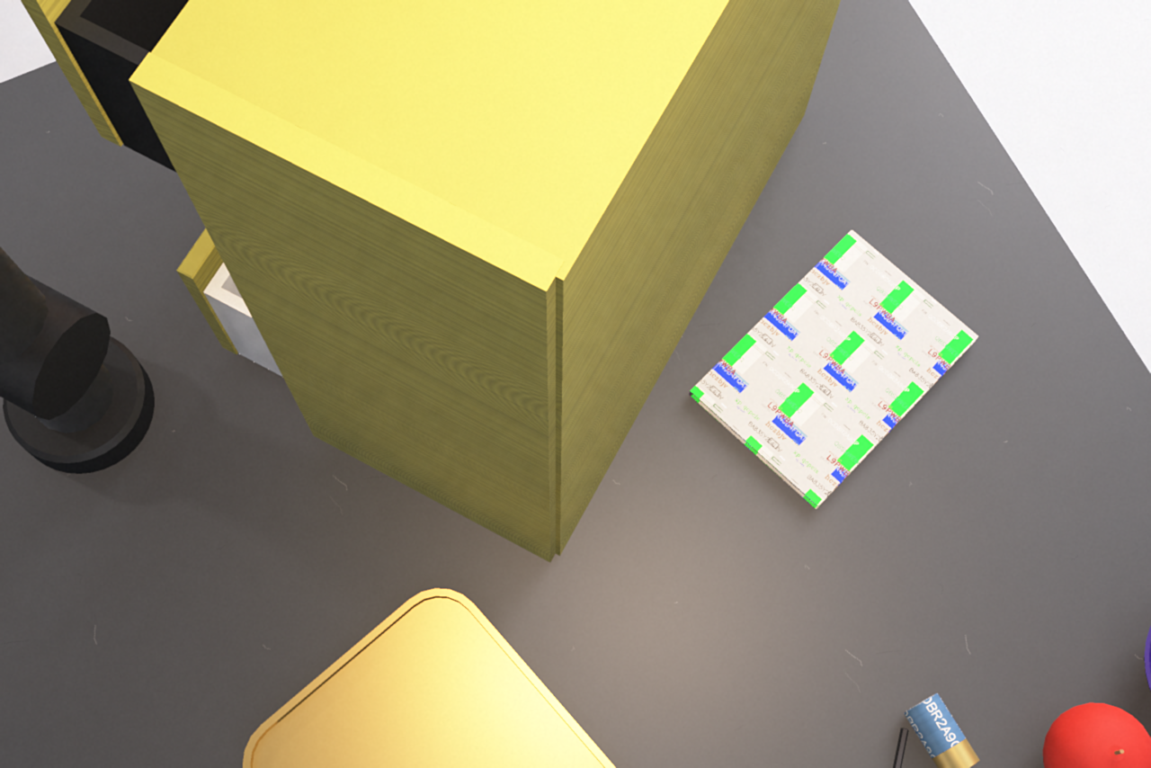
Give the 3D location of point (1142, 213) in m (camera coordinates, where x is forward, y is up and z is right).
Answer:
(1.818, 0.208, 0.692)

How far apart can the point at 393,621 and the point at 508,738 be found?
0.109 m

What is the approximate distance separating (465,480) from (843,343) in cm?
30.9

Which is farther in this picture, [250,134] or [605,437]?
[605,437]

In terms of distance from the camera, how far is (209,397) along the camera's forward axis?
41.86 inches

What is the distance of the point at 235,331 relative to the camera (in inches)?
39.53

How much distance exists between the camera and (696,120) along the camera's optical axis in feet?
2.240

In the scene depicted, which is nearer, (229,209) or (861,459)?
(229,209)

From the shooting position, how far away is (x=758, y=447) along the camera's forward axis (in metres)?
1.046

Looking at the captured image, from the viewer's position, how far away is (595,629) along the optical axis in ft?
3.321

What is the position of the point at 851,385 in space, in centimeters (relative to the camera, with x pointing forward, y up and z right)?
(106.2, -0.1, 19.7)

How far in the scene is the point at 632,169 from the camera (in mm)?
595

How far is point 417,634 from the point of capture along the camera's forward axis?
100.7 cm

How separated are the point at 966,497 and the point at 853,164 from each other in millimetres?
269

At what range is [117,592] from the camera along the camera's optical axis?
1017 millimetres

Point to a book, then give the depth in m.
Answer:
(833, 368), 1.066 m

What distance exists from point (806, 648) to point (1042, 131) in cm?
106.6

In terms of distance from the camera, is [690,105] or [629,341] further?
[629,341]
